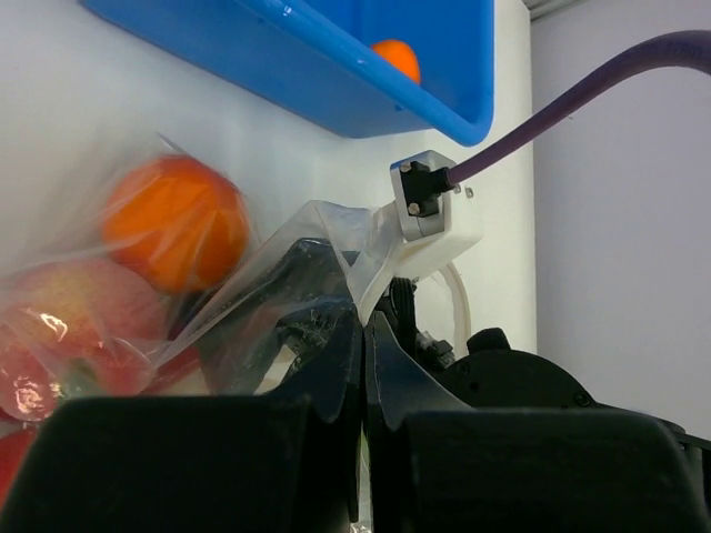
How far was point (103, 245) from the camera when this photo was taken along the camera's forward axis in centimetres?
23.2

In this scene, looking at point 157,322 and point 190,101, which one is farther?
point 190,101

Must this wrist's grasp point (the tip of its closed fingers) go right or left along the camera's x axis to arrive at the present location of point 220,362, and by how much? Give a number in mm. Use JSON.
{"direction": "left", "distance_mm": 74}

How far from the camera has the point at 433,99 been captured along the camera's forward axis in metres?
0.286

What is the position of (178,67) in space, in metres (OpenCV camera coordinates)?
(-0.123, -0.135, 0.289)

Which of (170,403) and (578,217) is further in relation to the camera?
(578,217)

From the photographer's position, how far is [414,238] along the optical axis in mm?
195

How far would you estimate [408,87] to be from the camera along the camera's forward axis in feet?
0.873

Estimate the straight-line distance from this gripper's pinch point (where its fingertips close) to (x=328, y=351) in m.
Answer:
0.044

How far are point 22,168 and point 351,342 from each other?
22.0 centimetres

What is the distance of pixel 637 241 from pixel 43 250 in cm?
72.4

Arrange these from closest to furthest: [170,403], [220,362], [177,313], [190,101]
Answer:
[170,403]
[220,362]
[177,313]
[190,101]

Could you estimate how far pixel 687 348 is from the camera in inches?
23.47

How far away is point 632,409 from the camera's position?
0.631 meters

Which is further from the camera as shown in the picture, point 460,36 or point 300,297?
point 460,36

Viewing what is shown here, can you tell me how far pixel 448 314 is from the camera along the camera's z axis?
51.3cm

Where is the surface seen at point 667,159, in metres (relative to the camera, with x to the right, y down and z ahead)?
(0.454, -0.160, 0.636)

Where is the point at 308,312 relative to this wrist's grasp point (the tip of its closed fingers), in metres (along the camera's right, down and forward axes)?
(-0.024, 0.001, 0.040)

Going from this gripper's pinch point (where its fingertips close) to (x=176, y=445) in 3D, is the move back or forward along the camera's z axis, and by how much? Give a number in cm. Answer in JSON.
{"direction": "back", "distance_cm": 11.7}

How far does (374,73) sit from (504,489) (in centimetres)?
24.9

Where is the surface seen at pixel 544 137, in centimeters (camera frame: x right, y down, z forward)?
(32.5, -23.0, 76.3)

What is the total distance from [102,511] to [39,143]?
0.875ft

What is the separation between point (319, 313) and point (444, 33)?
0.990 feet

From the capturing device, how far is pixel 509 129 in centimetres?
67.4

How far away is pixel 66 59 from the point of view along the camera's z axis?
0.792 feet

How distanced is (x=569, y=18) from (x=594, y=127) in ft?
0.705

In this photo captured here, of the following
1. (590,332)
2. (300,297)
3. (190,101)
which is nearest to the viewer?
(300,297)
